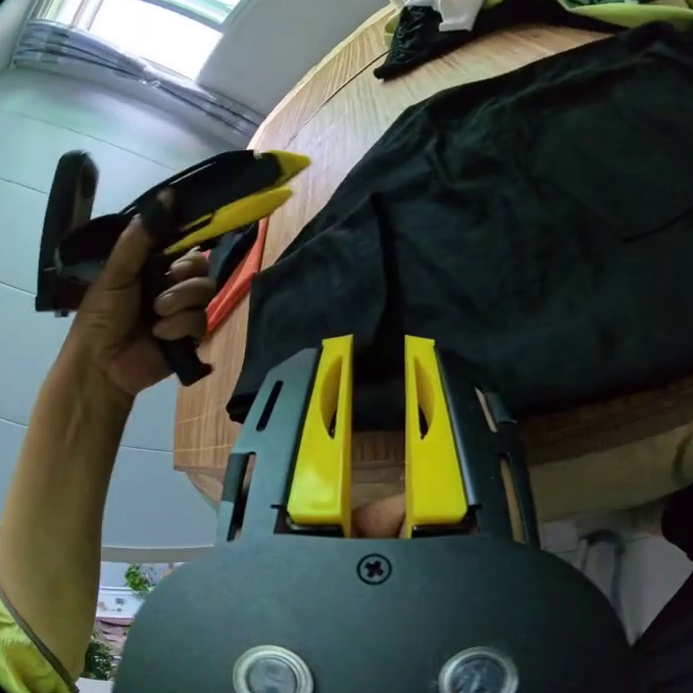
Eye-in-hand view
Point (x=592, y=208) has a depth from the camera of 0.11 meters.
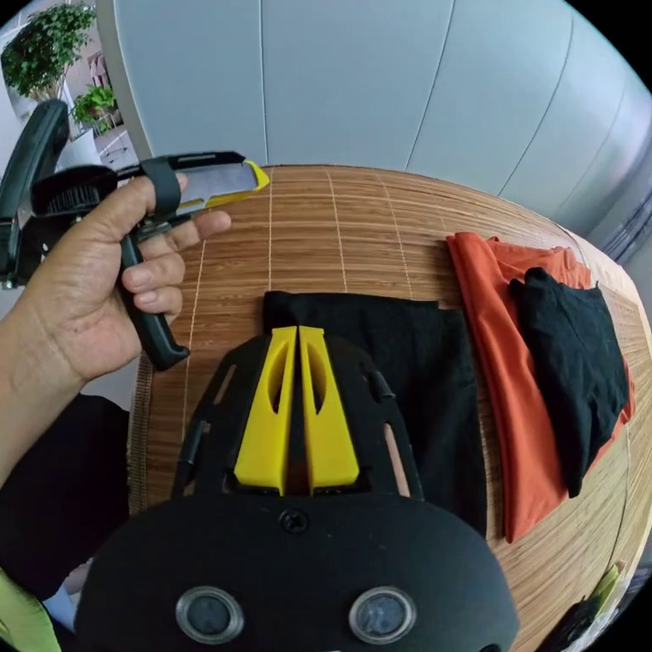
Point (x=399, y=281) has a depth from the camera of 0.25 meters.
